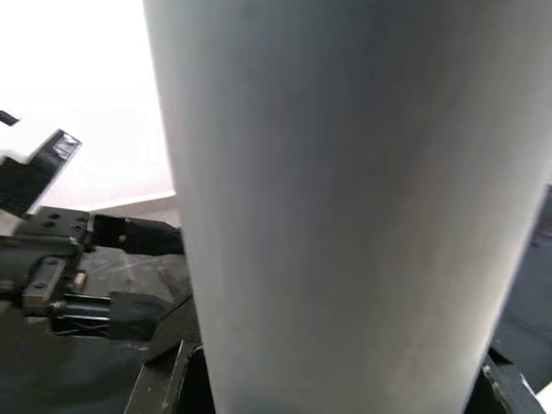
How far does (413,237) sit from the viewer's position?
0.043 meters

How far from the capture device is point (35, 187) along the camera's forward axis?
18.8 cm

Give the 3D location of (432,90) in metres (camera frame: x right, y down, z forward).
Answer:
(0.016, -0.012, 0.036)

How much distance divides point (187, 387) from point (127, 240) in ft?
0.645

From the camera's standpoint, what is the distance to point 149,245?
244 millimetres

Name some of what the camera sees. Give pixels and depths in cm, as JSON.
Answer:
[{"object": "leg", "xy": [344, 207], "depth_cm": 4.2}]

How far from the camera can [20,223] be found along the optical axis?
19.1 cm

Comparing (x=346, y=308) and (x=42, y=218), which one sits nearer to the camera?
(x=346, y=308)

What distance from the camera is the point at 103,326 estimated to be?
0.193 metres

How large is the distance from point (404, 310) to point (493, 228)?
0.016 meters

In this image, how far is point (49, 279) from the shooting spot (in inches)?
6.96

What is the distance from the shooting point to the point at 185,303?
0.258 feet

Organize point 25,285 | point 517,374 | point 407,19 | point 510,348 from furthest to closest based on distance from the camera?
point 510,348
point 25,285
point 517,374
point 407,19

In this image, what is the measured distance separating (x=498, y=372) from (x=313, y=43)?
65mm

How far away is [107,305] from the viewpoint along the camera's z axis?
0.639 ft

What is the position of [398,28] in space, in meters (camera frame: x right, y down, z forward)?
(0.012, -0.017, 0.034)

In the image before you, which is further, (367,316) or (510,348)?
(510,348)

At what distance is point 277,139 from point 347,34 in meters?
0.013
